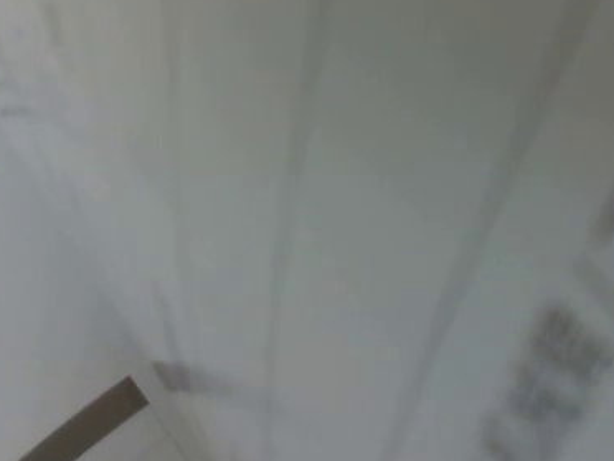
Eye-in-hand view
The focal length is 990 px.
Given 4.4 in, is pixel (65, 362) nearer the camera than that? No.
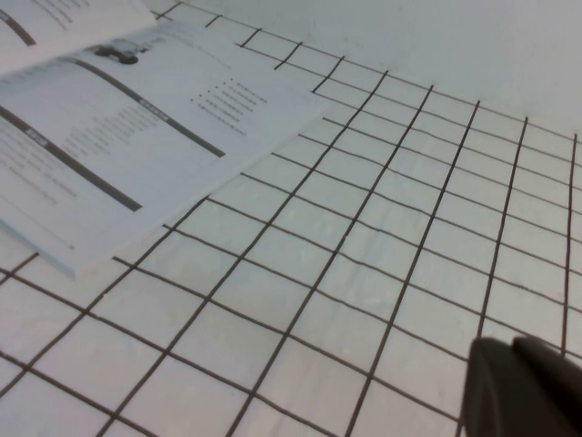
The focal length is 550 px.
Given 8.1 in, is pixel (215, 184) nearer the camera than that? No.
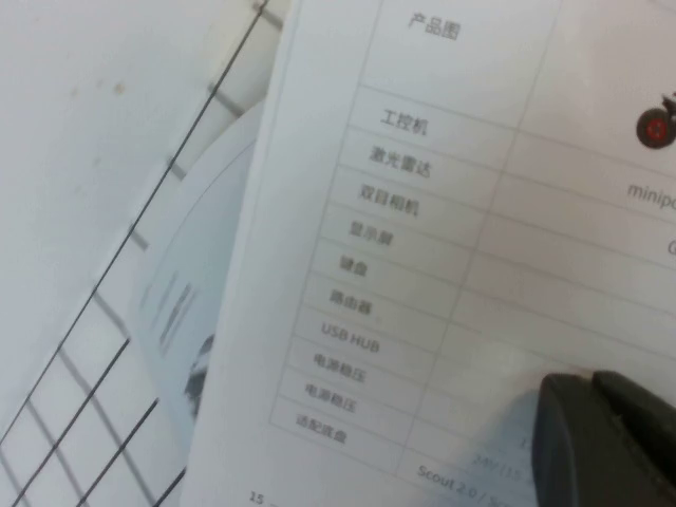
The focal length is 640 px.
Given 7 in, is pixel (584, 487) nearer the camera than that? Yes.
